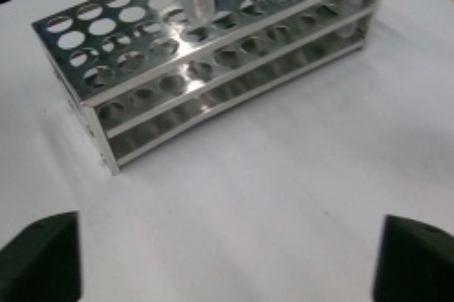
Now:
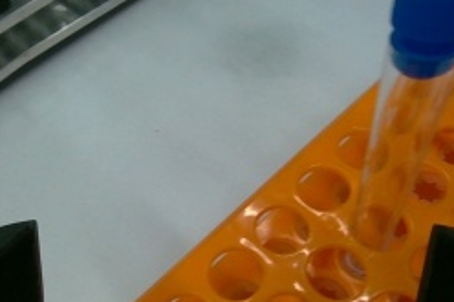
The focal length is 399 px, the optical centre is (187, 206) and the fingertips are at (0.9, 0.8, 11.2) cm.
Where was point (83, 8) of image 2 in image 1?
[279, 72]
